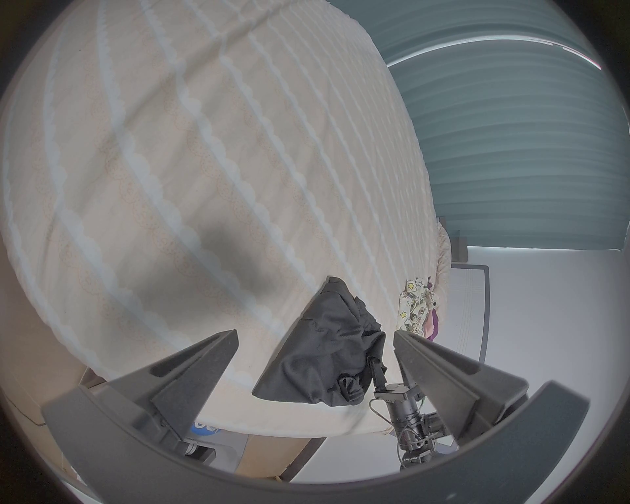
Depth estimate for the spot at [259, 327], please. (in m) Roughly 0.180 m.
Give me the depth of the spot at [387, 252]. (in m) About 0.420 m.
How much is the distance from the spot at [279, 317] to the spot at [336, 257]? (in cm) Roughly 13.2 cm in a straight line.
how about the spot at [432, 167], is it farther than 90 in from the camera no
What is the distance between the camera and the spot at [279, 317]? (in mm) About 200 mm from the camera.
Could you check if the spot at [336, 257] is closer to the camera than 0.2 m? no
